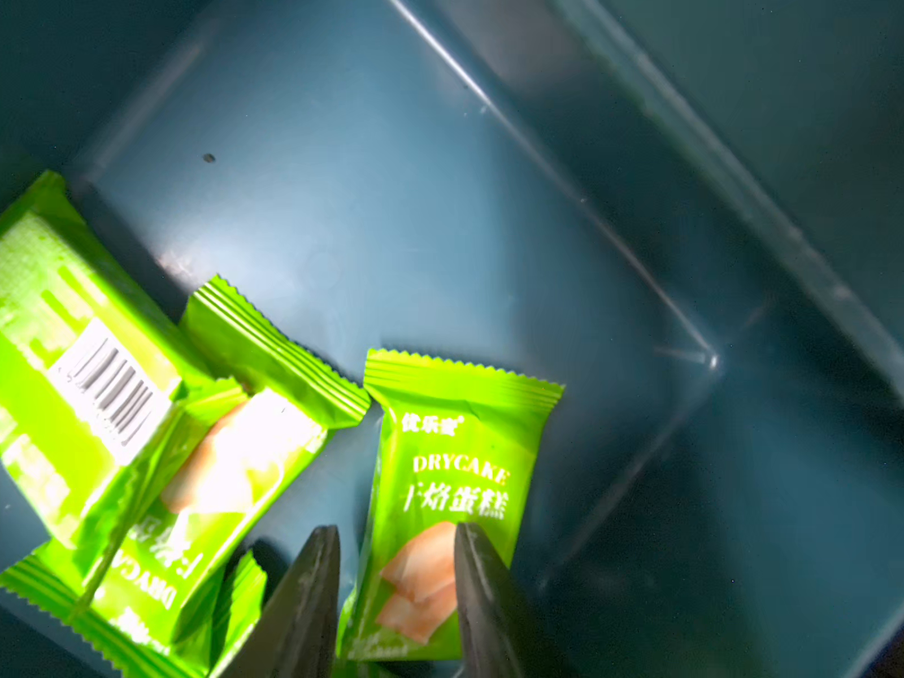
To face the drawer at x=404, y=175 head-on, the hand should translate 1 millimetre to the left and 77 millimetres up.
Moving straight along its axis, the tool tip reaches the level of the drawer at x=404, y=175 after 60 millimetres.
